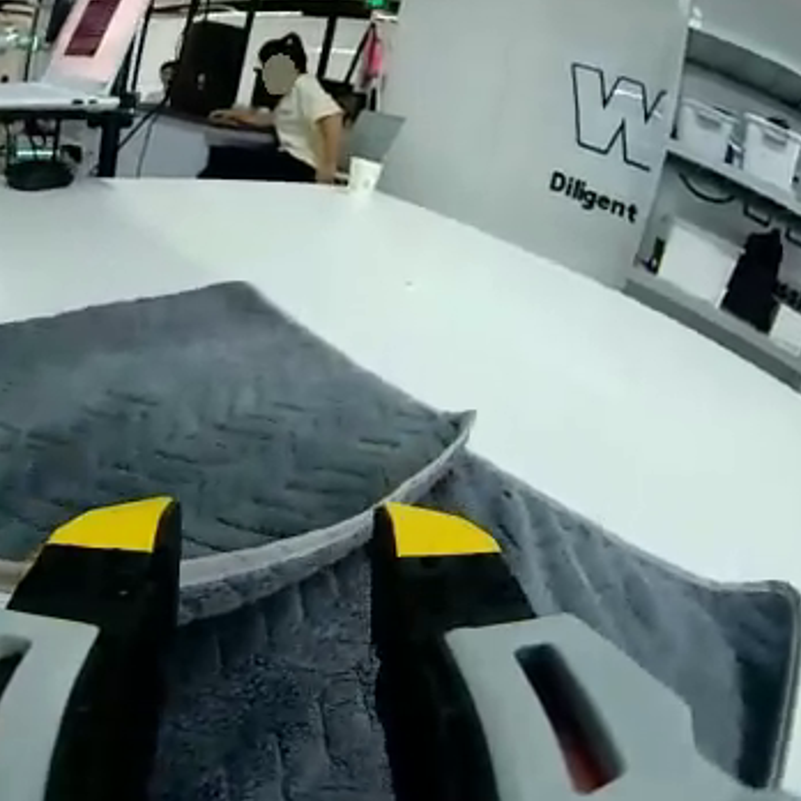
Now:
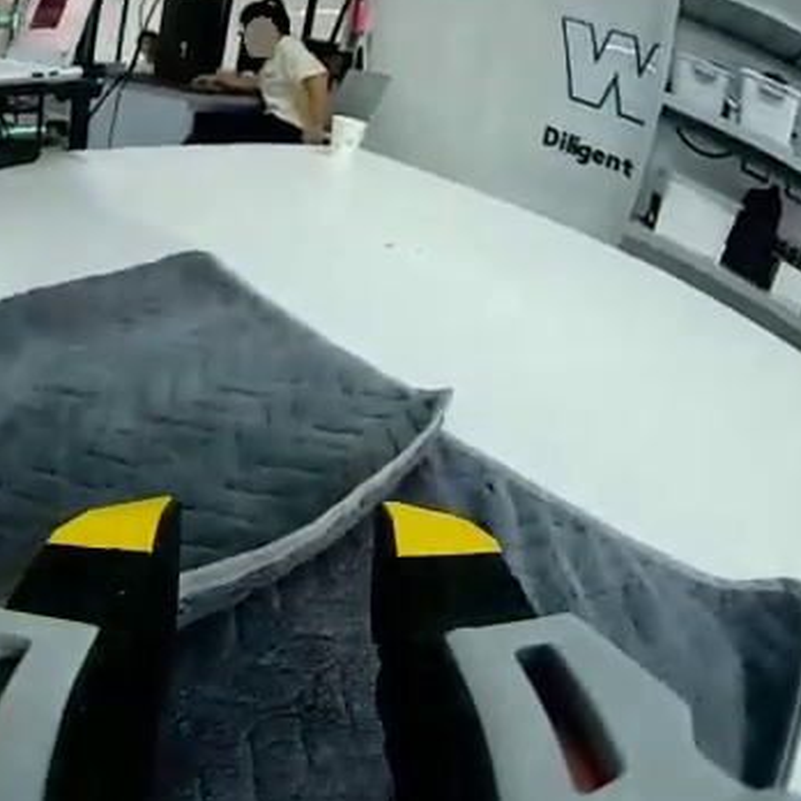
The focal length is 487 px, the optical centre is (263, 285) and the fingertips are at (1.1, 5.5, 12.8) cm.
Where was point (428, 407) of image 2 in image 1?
[454, 427]
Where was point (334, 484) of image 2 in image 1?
[378, 487]
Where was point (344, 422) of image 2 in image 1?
[383, 436]
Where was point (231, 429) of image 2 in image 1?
[286, 437]
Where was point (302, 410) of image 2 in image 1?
[346, 425]
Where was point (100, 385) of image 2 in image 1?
[165, 395]
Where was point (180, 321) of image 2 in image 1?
[230, 343]
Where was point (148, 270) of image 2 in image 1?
[195, 296]
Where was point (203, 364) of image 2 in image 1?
[256, 382]
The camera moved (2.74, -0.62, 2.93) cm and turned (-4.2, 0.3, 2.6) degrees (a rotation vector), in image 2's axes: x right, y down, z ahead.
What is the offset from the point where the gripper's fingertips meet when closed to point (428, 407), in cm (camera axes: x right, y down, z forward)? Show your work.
In image 1: (454, 427)
Lens distortion: too large to triangulate
Estimated depth ≈ 24.1 cm
Right of the camera ≈ 8.8 cm
Down from the camera ≈ 6.5 cm
Offset = (right, down, depth) - fingertips = (8.8, 6.5, 24.1) - (1.1, 5.5, 12.8) = (7.7, 1.0, 11.3) cm
Between the fingers? no
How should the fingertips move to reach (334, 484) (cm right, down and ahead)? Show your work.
In image 1: (378, 487)
Lens distortion: too large to triangulate
Estimated depth ≈ 18.8 cm
Right of the camera ≈ 3.0 cm
Down from the camera ≈ 8.3 cm
Offset = (right, down, depth) - fingertips = (3.0, 8.3, 18.8) - (1.1, 5.5, 12.8) = (1.9, 2.8, 6.0) cm
Between the fingers? no
